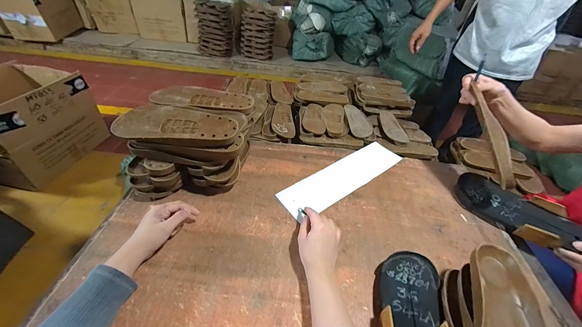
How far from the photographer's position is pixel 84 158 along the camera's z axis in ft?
4.573

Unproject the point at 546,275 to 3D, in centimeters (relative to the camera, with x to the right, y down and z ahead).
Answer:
(54.4, 23.9, 52.4)

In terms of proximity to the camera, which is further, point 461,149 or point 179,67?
point 179,67

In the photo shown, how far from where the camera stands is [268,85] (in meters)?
1.394

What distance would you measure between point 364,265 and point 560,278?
61.6cm

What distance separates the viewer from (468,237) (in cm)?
55.5

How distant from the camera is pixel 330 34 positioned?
249.5cm

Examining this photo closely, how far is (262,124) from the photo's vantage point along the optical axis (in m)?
1.029

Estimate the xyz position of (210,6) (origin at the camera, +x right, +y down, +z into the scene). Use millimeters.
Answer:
(-722, -1410, 2206)

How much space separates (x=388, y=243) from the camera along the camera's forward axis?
52.1 centimetres

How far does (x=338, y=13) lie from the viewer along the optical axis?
242.1 cm

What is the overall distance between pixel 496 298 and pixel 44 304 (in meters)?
0.699

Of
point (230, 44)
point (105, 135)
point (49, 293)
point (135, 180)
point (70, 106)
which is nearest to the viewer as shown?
point (49, 293)

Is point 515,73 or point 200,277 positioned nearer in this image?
point 200,277

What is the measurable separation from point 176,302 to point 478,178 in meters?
0.734

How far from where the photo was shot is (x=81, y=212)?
1.169 metres

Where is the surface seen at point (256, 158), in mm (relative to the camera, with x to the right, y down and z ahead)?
(-96, -14, 684)

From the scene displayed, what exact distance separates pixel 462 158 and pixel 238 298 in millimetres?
1107

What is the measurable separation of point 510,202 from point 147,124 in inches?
32.87

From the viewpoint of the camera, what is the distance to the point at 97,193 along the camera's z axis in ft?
4.153

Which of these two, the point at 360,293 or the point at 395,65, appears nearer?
the point at 360,293

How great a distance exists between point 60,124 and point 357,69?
7.622 feet

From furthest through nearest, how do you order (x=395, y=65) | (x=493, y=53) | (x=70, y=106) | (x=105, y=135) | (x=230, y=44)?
(x=230, y=44) → (x=395, y=65) → (x=105, y=135) → (x=70, y=106) → (x=493, y=53)
